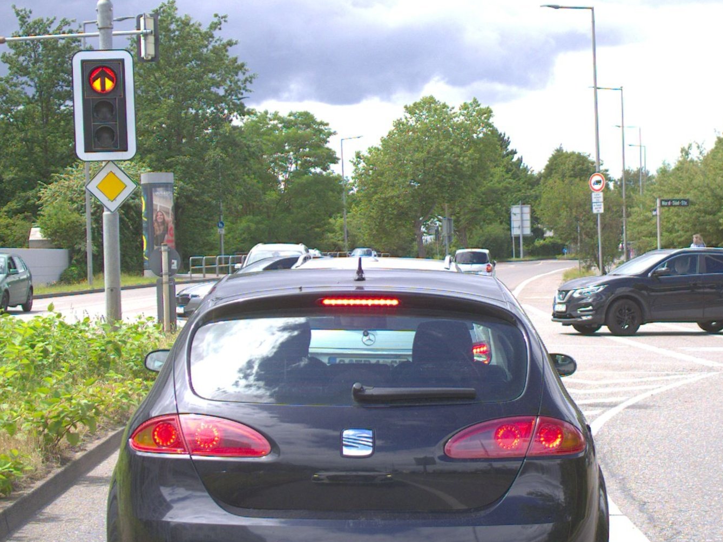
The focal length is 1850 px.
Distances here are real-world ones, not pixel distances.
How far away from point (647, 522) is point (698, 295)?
2382cm

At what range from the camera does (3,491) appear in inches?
376

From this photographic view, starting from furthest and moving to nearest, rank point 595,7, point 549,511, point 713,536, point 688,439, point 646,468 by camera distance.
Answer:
point 595,7
point 688,439
point 646,468
point 713,536
point 549,511

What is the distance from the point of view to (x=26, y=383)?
14.9m

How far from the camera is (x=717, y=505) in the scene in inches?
448

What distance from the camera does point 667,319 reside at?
33718mm

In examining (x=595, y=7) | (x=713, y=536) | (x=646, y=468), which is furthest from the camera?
(x=595, y=7)

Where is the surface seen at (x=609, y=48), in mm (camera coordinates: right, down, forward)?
(9045, -8037, 67363)

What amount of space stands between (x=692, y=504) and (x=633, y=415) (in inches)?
246

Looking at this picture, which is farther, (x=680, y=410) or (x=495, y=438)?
(x=680, y=410)

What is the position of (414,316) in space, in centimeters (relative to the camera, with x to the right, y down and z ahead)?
(18, 15, 614)

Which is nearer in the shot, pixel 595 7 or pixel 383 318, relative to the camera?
pixel 383 318

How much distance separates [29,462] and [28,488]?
0.39 m

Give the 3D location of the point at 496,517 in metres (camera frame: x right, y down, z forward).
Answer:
(0.43, 0.78, 5.85)

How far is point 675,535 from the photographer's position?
33.4ft

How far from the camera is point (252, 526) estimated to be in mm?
5916

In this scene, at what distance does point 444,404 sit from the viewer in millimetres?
6390

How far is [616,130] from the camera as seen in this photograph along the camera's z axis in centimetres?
6741

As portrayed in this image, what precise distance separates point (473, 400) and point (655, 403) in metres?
12.7

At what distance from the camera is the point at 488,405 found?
6476 millimetres

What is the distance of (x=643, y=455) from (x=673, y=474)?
3.78 ft

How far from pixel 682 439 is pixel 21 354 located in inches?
222

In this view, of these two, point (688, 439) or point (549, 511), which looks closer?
point (549, 511)
